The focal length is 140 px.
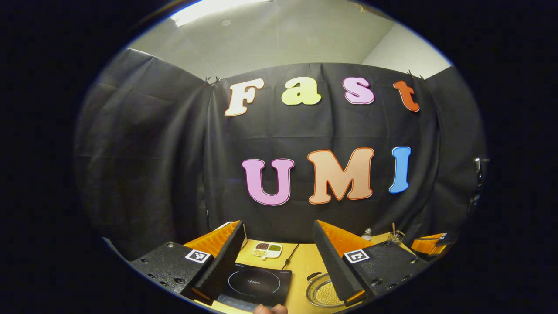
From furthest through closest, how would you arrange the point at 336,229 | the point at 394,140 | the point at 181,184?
the point at 181,184 → the point at 394,140 → the point at 336,229

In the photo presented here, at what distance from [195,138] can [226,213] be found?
0.59 meters

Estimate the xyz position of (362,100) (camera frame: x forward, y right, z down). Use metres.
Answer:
(0.613, 0.467, -0.377)

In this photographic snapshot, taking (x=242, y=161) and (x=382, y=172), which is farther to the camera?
(x=242, y=161)

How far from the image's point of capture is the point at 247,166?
744 mm

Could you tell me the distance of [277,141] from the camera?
715 mm

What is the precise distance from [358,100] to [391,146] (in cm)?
33.4

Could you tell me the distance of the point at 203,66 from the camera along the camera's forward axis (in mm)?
1464

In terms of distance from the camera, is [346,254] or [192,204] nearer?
[346,254]

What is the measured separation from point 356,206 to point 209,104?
48.60 inches

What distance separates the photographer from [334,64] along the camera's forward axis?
2.218 ft

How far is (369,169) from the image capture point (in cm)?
58.6

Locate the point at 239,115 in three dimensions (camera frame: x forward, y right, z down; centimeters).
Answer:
(80.1, -24.4, -31.0)

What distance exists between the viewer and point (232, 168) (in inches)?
30.65

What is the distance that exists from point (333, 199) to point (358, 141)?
35.4cm

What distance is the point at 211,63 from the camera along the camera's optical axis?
1433 millimetres

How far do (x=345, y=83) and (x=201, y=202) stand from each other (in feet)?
4.07

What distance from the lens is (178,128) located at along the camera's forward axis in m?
0.66

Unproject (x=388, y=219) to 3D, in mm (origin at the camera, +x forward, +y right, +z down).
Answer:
(571, 662, 408)

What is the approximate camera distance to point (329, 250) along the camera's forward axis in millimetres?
86

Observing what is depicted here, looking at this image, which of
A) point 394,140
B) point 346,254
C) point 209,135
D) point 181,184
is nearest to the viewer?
point 346,254

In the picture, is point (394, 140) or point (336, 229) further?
point (394, 140)

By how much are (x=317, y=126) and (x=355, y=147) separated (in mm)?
224
